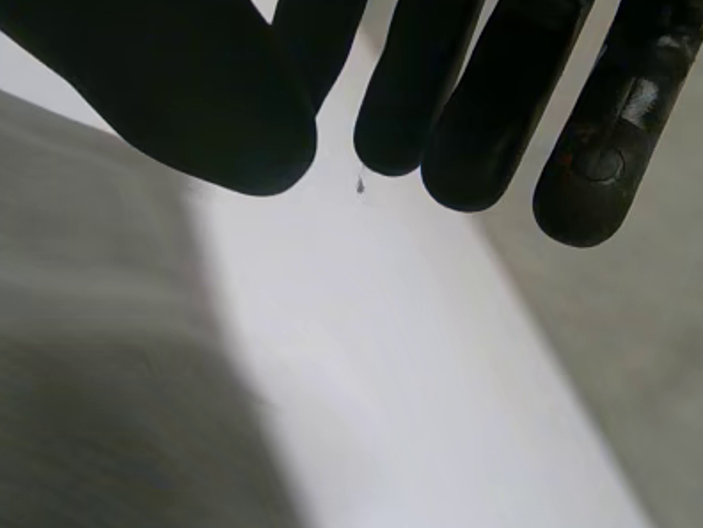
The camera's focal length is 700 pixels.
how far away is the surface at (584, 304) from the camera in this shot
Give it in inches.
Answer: 25.7 in or so.
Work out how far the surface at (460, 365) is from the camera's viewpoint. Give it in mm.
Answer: Around 483 mm.
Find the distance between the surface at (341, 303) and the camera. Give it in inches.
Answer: Roughly 16.1 in.
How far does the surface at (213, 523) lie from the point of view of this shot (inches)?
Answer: About 9.6 in.
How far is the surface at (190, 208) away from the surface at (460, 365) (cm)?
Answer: roughly 22.7 cm
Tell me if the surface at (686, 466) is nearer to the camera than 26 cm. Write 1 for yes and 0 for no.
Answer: 0
